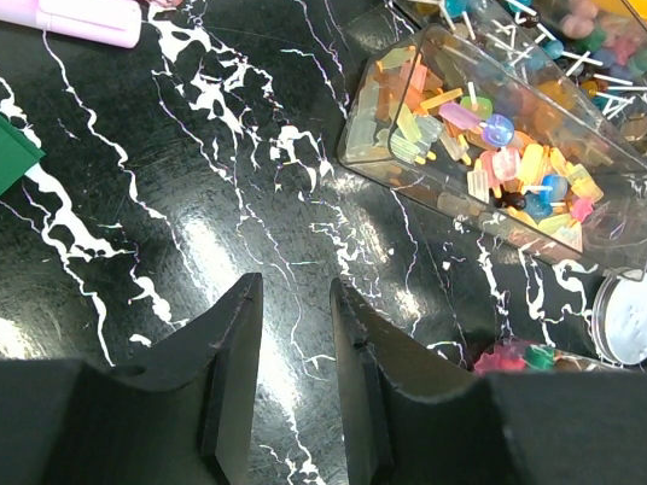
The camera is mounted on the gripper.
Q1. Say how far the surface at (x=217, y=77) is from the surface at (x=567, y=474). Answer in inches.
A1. About 10.4 inches

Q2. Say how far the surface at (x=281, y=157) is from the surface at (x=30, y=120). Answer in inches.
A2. About 5.2 inches

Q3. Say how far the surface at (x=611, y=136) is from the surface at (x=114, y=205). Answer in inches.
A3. About 14.5 inches

